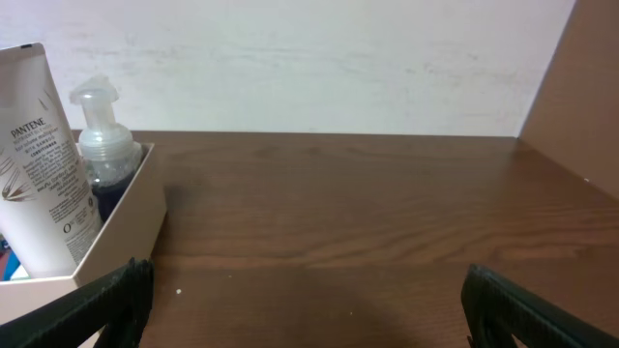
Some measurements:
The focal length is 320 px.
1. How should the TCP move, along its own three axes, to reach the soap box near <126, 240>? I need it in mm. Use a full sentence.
The hand-frame displacement from the fingertips to the soap box near <126, 240> is 152mm left, 89mm down and 141mm forward.
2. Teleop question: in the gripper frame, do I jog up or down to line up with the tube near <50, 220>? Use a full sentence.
In the gripper frame, the vertical direction toward the tube near <50, 220> is down.
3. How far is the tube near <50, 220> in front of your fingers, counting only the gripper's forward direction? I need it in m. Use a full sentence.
The approach-axis offset between the TCP and the tube near <50, 220> is 0.087m.
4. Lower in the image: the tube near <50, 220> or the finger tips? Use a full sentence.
The finger tips are lower in the image.
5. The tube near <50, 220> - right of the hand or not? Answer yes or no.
no
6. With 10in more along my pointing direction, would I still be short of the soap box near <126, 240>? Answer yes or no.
no
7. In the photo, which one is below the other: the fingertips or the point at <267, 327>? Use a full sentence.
In the photo, the point at <267, 327> is below the fingertips.
